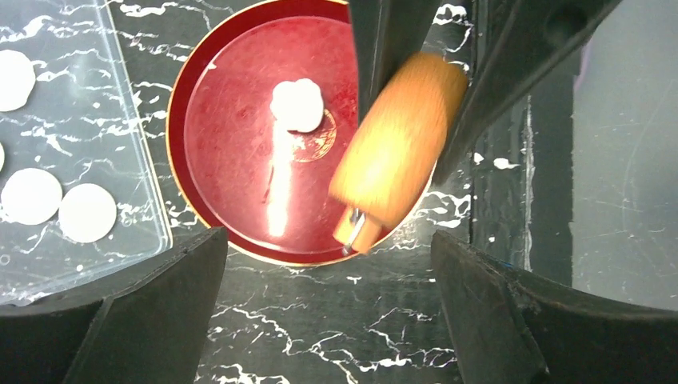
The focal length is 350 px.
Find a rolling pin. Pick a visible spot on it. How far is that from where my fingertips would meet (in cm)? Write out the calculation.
Where the fingertips would meet: at (327, 236), depth ≈ 14.9 cm
Rolling pin: at (382, 174), depth ≈ 11.2 cm
Ahead = object depth - fingertip depth = 11.2 - 14.9 = -3.7 cm
Right of the fingertips ≈ 1.8 cm
Down from the fingertips ≈ -2.5 cm
Straight-line distance = √(ahead² + right² + down²) = √((-3.7)² + 1.8² + (-2.5)²) = 4.8 cm
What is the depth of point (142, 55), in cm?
40.7
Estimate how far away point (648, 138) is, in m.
0.41
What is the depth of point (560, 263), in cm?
40.1
